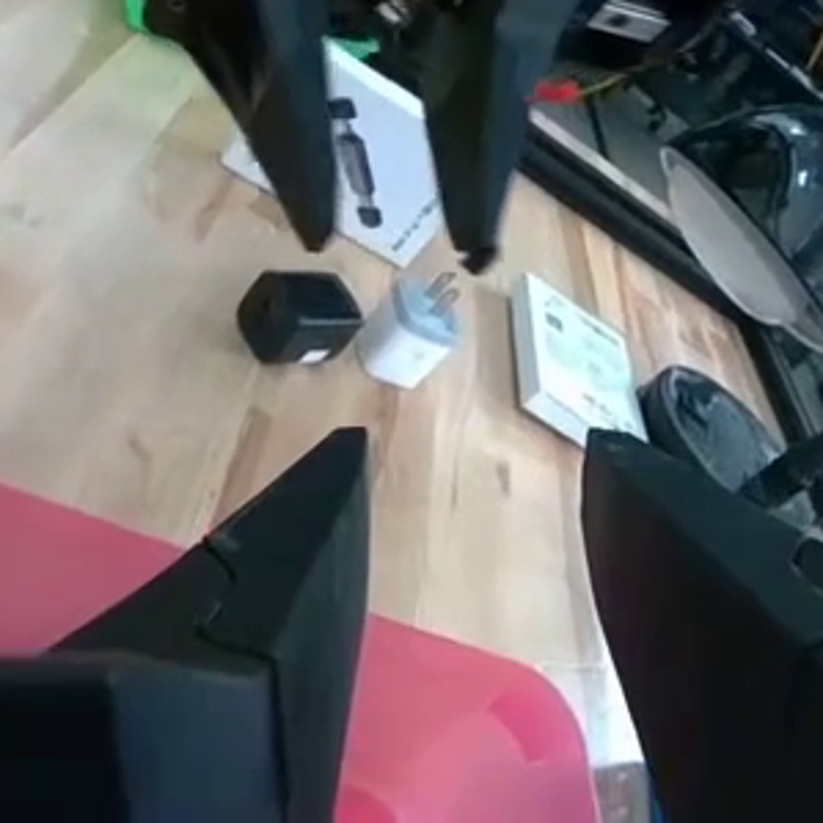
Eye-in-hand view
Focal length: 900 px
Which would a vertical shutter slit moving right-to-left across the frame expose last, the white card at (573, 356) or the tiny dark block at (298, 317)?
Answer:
the tiny dark block
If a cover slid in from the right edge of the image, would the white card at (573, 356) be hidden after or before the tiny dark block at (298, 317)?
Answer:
before
